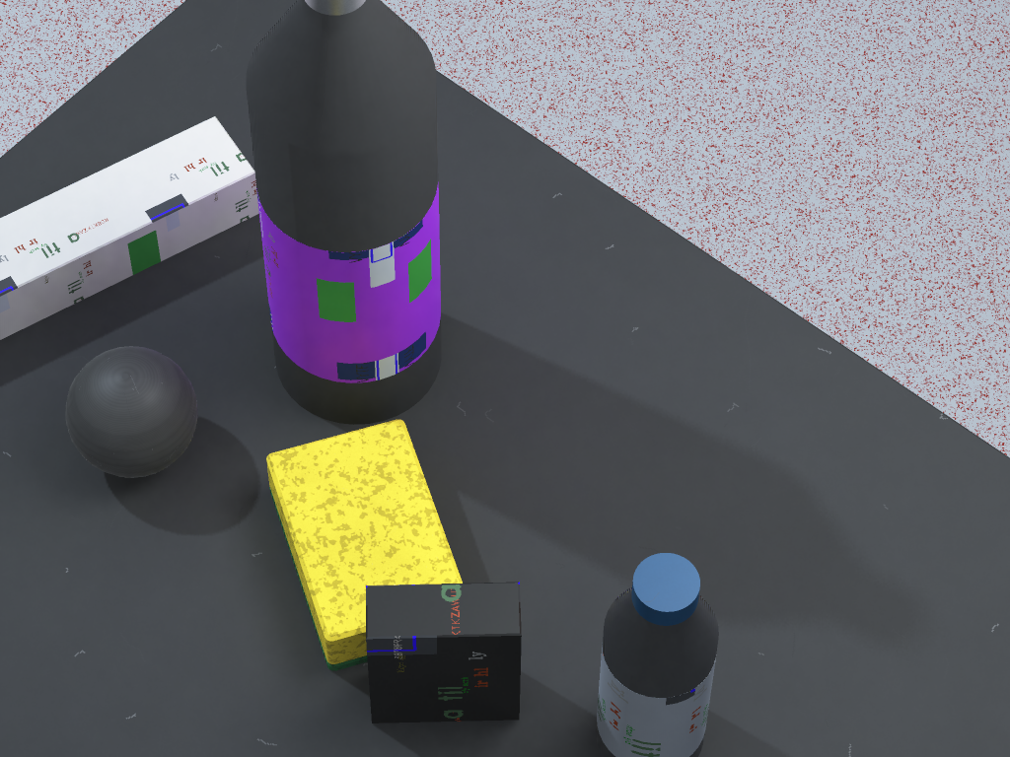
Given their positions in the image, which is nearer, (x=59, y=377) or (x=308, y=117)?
(x=308, y=117)

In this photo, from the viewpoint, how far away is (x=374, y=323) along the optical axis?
57.46 inches

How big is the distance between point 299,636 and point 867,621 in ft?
0.929

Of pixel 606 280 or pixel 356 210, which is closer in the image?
pixel 356 210

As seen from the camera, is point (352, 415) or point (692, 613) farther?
point (352, 415)

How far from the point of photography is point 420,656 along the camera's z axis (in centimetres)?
138.4

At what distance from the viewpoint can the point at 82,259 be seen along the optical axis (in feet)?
5.079

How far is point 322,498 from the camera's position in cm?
147.1

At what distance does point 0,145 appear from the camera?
2629 mm

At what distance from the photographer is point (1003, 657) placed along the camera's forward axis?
146.4 cm

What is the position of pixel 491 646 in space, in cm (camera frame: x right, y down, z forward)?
(-0.6, 12.5, 137.7)

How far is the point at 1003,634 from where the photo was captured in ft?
4.828

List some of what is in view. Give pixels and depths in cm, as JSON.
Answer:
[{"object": "sponge", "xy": [357, 528], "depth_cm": 146.2}, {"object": "box", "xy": [444, 652], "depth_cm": 138.1}]

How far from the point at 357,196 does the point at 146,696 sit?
0.275 m

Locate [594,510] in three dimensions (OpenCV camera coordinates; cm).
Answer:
(4.6, 6.7, 150.9)

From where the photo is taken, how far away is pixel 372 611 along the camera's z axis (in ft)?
4.509

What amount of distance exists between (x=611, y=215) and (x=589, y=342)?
3.31 inches

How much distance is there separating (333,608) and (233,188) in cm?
26.2
